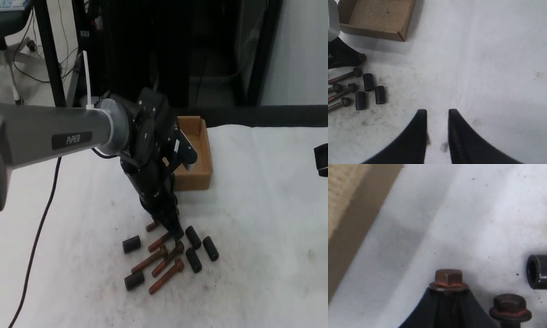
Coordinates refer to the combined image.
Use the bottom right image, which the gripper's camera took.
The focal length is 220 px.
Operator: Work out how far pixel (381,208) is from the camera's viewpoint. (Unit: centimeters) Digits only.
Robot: 12.5
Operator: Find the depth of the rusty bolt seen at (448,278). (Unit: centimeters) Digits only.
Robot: 10.8
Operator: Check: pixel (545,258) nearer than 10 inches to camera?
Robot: Yes
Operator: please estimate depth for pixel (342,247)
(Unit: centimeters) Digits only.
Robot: 10.5
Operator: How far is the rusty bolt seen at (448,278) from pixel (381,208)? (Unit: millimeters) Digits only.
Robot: 55
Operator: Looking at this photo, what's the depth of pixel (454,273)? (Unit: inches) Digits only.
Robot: 4.3
